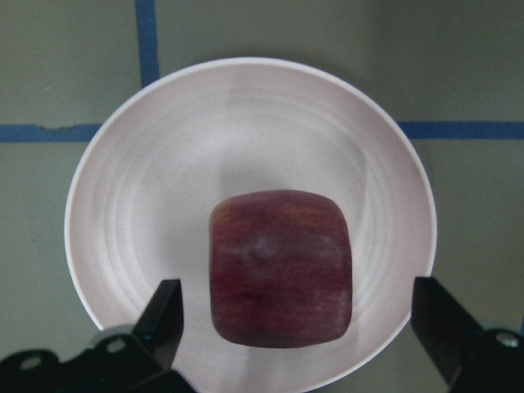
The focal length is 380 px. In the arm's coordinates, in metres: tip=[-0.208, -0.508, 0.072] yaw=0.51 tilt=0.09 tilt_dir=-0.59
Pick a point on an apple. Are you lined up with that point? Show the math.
Apple: pixel (281, 269)
Spot straight below the gripper: (296, 288)
Offset right in the picture ≈ -0.006 m
Offset up in the picture ≈ 0.010 m
Picture right, in the arm's axes = (cos(yaw), sin(yaw)) = (cos(0.51), sin(0.51)) = (0.873, 0.488)
Picture up, in the arm's axes = (-sin(yaw), cos(yaw)) = (-0.488, 0.873)
Move = offset right · picture right + offset up · picture up = -0.006 · (0.873, 0.488) + 0.010 · (-0.488, 0.873) = (-0.010, 0.006) m
Target = tip + move = (-0.208, -0.508) + (-0.010, 0.006) = (-0.218, -0.502) m
Distance to move = √((-0.010)² + 0.006²) = 0.012 m
Lined up (within 0.02 m)? 0.012 < 0.02, so yes
